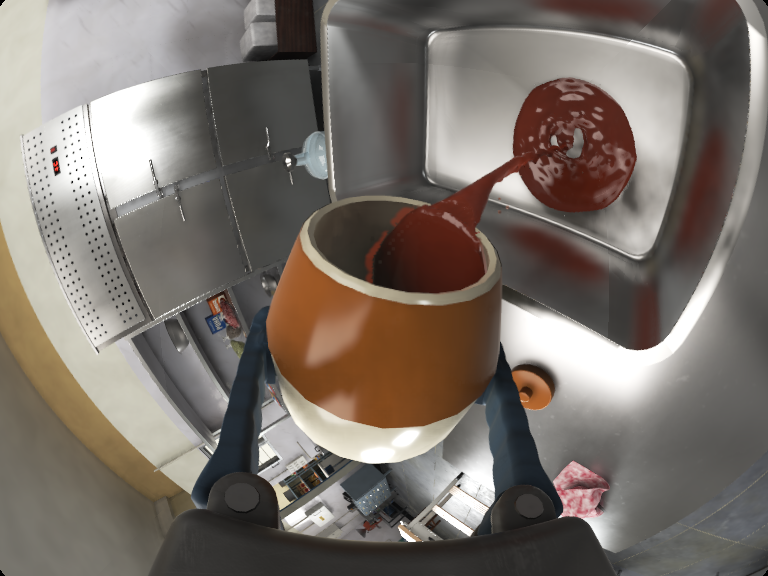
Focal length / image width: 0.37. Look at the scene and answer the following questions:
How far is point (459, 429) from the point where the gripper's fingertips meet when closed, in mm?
566

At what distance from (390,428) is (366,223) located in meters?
0.102

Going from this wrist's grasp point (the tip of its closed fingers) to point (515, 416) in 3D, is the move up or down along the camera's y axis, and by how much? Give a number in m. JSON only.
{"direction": "down", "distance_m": 0.018}

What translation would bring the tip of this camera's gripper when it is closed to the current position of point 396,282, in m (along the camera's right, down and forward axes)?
(0.011, -0.038, 0.000)

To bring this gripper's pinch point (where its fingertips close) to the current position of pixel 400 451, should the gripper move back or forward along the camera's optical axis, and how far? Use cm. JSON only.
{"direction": "back", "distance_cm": 5.7}

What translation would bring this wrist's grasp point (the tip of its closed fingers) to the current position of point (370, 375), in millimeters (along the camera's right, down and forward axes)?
(-1, -6, -85)

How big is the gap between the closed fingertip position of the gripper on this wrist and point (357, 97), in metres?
0.264

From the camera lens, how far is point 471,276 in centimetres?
13.0

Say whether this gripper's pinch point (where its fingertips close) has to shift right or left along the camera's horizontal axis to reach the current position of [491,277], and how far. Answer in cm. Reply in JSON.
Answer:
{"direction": "right", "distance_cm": 4.1}

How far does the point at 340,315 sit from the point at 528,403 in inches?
17.31

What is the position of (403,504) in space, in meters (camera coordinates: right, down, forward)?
(0.433, 4.811, 5.110)

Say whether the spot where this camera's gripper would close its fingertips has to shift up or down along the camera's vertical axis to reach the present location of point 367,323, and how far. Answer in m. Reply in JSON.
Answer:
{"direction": "up", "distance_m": 0.024}

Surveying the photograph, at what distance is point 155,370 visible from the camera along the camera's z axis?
155.6 centimetres

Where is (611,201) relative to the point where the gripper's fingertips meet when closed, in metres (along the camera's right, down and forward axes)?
(0.237, -0.123, 0.047)

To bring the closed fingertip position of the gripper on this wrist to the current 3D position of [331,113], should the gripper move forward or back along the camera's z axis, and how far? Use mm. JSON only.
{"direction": "forward", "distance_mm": 86}

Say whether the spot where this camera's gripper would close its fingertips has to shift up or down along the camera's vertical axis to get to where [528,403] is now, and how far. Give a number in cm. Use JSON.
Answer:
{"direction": "down", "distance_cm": 15.4}

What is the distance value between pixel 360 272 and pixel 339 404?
105 millimetres

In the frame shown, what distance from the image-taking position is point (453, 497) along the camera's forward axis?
2.960m

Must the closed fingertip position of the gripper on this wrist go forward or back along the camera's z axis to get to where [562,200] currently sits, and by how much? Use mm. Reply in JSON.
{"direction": "forward", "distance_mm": 89}

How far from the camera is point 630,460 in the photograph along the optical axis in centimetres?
28.4
